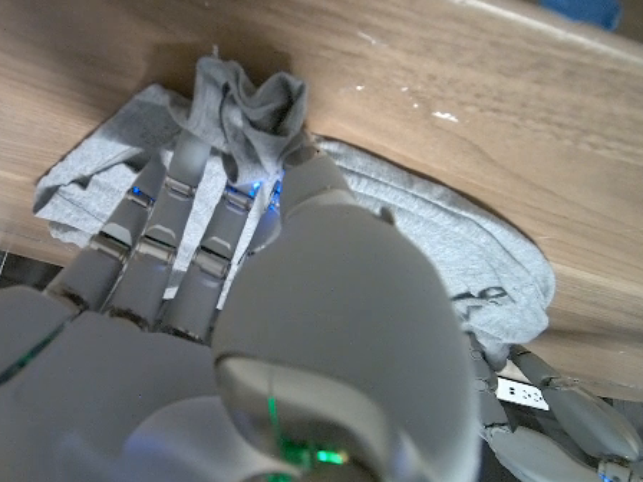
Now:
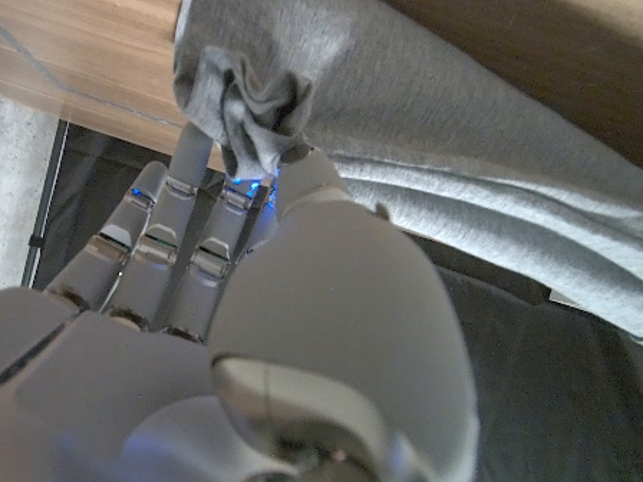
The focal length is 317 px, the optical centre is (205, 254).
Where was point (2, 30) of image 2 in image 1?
out of view
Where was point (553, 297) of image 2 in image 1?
hidden
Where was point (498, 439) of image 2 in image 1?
out of view
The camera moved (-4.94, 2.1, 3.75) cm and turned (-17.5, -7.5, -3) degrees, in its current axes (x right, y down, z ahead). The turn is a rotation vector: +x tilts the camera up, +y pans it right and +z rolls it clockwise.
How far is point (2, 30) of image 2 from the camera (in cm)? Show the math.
In image 1: out of view, so can't triangulate
Depth ≈ 34.5 cm
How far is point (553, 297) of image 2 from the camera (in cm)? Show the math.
In image 1: hidden, so can't triangulate
Depth ≈ 74.0 cm
